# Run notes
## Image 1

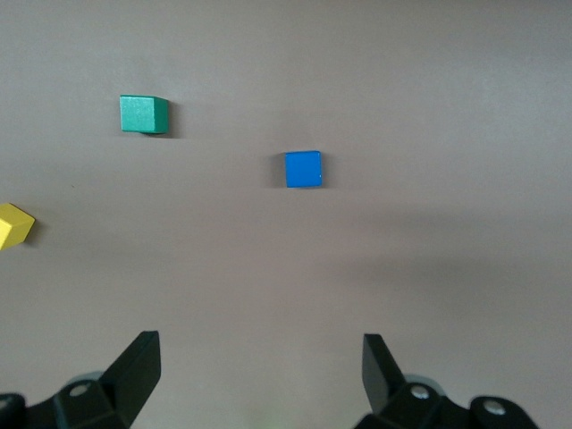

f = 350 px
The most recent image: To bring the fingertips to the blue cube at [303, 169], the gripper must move 3.5 cm right, 8.7 cm up and 33.7 cm forward.
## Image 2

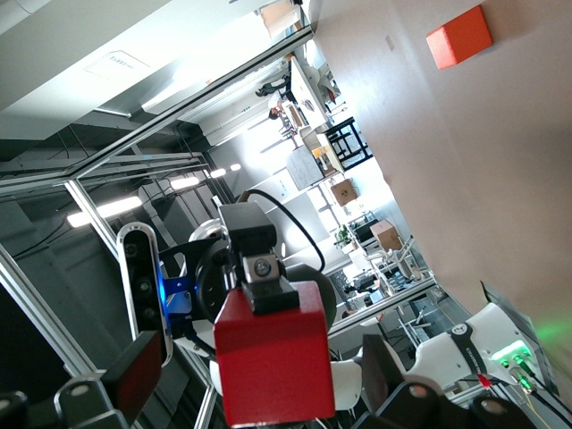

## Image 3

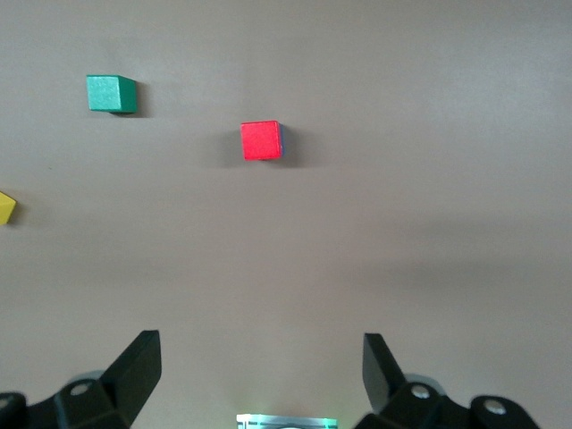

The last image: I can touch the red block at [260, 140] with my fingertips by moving 2.3 cm left, 12.4 cm up and 31.0 cm forward.
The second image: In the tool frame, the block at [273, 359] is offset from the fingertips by 0.4 cm right, 0.3 cm down and 1.1 cm back.
